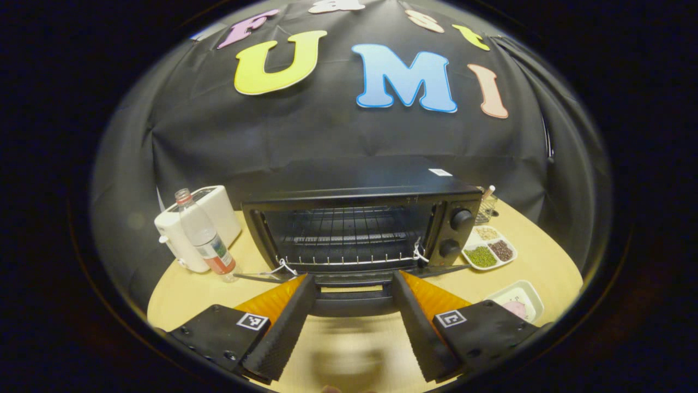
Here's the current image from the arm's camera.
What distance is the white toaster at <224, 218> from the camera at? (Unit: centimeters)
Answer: 36.9 cm.
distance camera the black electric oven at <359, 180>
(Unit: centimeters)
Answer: 25.3 cm.
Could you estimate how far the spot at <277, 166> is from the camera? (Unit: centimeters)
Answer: 52.1 cm.
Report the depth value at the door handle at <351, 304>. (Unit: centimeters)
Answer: 11.9 cm.
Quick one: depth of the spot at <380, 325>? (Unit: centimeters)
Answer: 18.3 cm.
